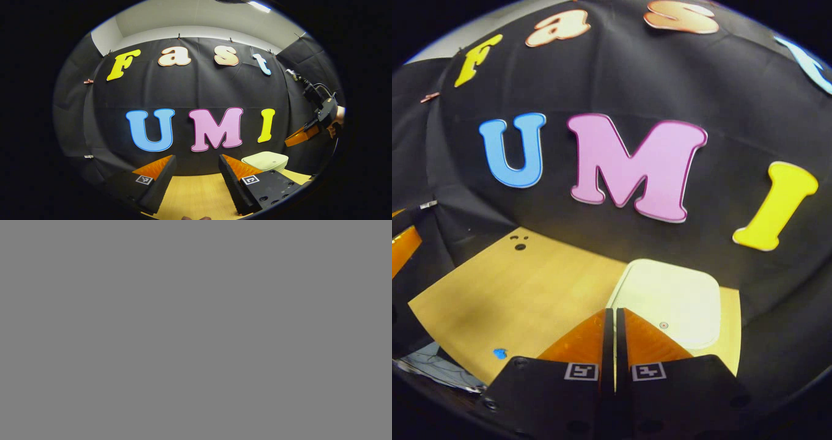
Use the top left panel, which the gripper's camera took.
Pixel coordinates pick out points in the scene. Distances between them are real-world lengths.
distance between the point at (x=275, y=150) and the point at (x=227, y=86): 81cm
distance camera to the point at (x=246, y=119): 61cm
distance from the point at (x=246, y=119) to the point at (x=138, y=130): 72cm
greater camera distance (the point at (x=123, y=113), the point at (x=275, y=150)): the point at (x=275, y=150)
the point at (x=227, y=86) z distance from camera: 58cm
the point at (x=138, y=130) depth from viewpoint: 54cm
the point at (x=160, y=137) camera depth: 57cm
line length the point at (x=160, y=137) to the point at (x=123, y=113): 32cm
